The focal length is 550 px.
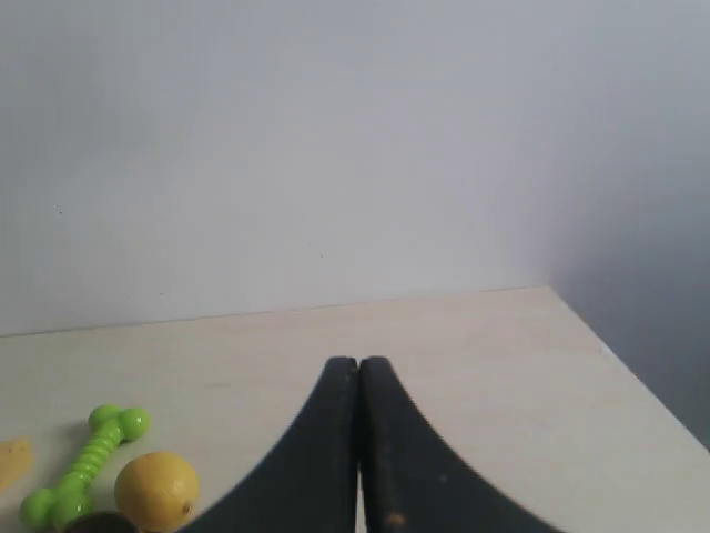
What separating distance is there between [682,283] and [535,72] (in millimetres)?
423

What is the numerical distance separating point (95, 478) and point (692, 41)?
0.778 metres

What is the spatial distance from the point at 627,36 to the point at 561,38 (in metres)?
0.078

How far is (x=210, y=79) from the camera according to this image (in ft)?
1.921

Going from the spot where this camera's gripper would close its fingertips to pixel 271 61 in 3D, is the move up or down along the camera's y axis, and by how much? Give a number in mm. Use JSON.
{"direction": "up", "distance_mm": 228}

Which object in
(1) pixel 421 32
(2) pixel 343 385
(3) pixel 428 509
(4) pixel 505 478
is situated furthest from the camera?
(1) pixel 421 32

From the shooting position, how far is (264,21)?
22.26 inches

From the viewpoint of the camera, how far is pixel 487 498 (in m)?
0.068

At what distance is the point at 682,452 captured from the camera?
52.1 centimetres

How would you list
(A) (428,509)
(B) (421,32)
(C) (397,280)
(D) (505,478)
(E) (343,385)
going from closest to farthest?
1. (A) (428,509)
2. (E) (343,385)
3. (D) (505,478)
4. (B) (421,32)
5. (C) (397,280)

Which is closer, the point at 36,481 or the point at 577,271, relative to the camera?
the point at 36,481

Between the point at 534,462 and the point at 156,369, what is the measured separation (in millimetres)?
420

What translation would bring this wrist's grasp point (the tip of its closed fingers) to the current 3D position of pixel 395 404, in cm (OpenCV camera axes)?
(0.6, -0.6, -2.6)

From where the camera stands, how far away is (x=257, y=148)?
629mm

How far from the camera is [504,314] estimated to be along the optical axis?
72.7 cm

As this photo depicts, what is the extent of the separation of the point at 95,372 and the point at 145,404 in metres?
0.093

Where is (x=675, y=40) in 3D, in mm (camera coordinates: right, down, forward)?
(370, -234, 635)

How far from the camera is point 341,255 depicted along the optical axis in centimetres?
71.5

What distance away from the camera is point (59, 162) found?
60.8 centimetres

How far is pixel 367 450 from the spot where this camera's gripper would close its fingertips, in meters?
0.030

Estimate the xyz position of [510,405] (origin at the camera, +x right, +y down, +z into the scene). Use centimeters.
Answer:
(16.5, 17.0, 57.7)

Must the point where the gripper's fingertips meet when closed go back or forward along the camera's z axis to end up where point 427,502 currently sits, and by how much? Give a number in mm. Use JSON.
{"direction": "back", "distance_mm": 53}

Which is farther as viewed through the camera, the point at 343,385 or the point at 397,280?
the point at 397,280

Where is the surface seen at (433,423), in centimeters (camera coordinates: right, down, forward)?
(8.1, 18.2, 55.6)

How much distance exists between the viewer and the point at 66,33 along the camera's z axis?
546 mm

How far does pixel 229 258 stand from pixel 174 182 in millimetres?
117

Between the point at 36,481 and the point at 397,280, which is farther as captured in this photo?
the point at 397,280
